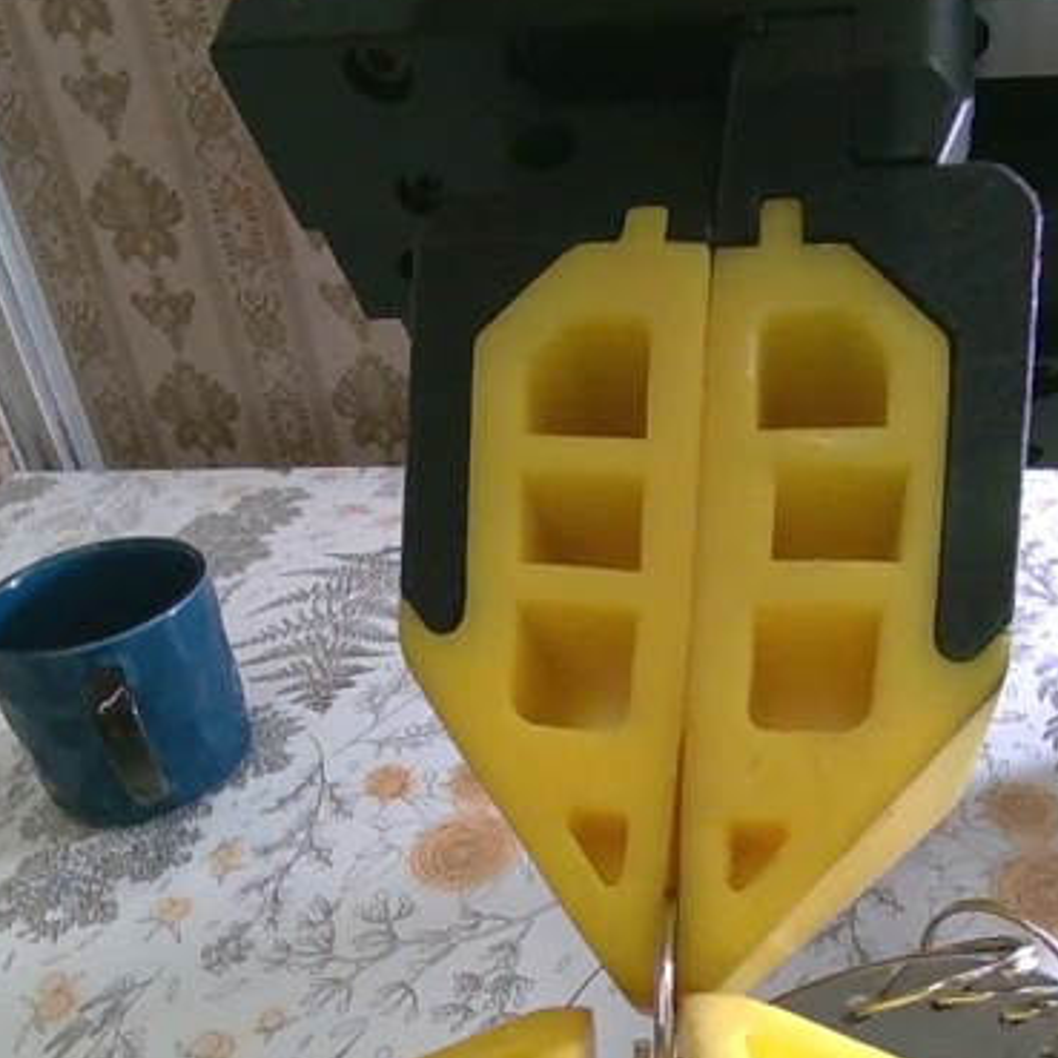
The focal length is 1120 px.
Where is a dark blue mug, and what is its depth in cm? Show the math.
Pixel: (101, 646)
Opposite edges: (9, 724), (224, 638)
Size in the image = sqrt((224 - 9)^2 + (724 - 638)^2) = 232 px
Real size: about 8.2 cm
Distance from the camera = focal length * real size / size in the image = 1120 * 8.2 / 232 = 39.6 cm
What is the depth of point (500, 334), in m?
0.095
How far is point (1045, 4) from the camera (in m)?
0.104
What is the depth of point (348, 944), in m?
0.373
